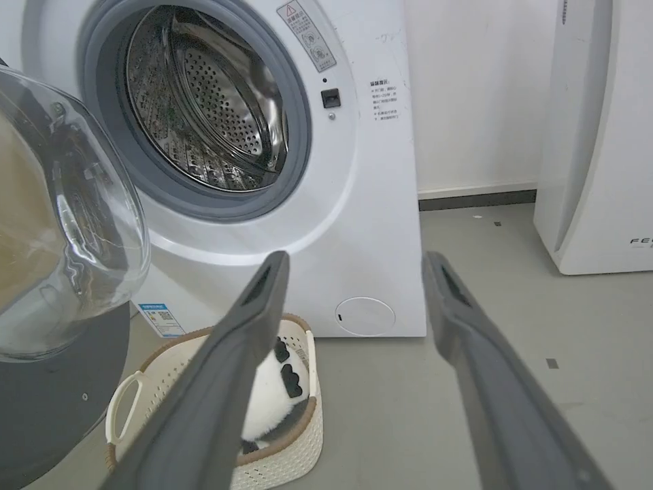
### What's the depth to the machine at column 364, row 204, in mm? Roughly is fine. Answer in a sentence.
The machine at column 364, row 204 is at a depth of 485 millimeters.

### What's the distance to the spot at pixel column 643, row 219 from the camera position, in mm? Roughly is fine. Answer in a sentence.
The spot at pixel column 643, row 219 is at a depth of 574 millimeters.

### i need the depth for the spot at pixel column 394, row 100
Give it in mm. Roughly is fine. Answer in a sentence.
In this image, the depth of the spot at pixel column 394, row 100 is roughly 392 millimeters.

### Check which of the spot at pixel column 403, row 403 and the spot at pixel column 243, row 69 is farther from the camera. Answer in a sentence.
When the spot at pixel column 403, row 403 and the spot at pixel column 243, row 69 are compared by camera distance, the farther is the spot at pixel column 243, row 69.

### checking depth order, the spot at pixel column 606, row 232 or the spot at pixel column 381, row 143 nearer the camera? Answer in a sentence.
When the spot at pixel column 606, row 232 and the spot at pixel column 381, row 143 are compared by distance to the camera, the closer is the spot at pixel column 381, row 143.

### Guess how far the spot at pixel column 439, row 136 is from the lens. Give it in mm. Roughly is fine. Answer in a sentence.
The distance between the lens and the spot at pixel column 439, row 136 is 902 millimeters.

